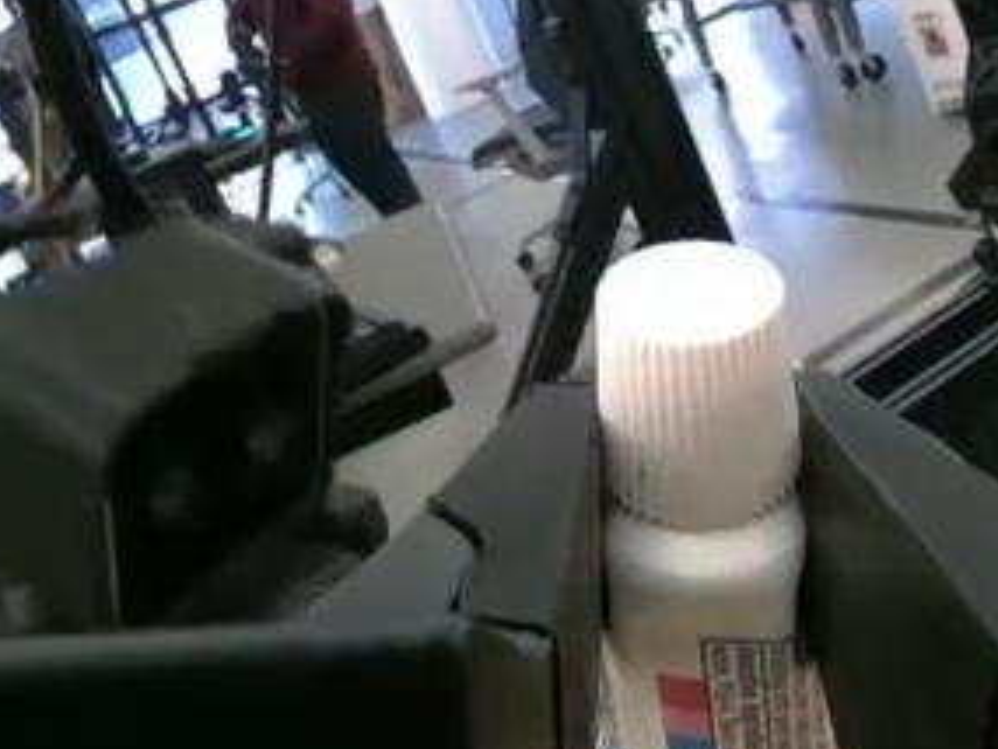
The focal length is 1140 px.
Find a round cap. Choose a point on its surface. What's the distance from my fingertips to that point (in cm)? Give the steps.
Where the fingertips would meet: pixel (699, 409), depth ≈ 11.0 cm
Round cap: pixel (691, 306), depth ≈ 9.5 cm
Forward = object depth - fingertip depth = 9.5 - 11.0 = -1.5 cm
Right of the fingertips ≈ -0.2 cm
Down from the fingertips ≈ -1.1 cm
Total distance = sqrt(forward^2 + right^2 + down^2) = sqrt((-1.5)^2 + (-0.2)^2 + (-1.1)^2) = 1.9 cm
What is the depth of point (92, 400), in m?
0.155
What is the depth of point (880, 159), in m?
3.870
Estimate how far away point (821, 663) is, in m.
0.099
